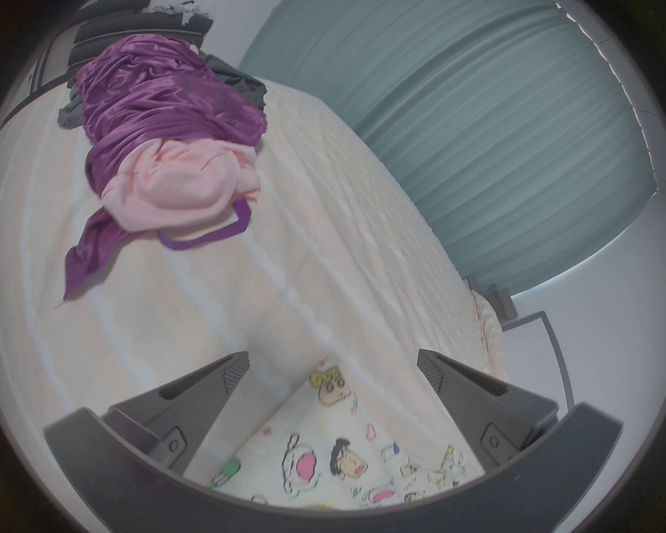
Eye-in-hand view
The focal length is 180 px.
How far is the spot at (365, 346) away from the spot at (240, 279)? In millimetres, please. Approx. 173 mm.
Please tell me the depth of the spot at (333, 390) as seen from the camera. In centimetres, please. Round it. Approx. 16 cm.
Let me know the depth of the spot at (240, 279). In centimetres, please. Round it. Approx. 16 cm.
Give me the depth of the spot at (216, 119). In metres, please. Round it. Approx. 0.15 m.
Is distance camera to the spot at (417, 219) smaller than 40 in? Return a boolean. True
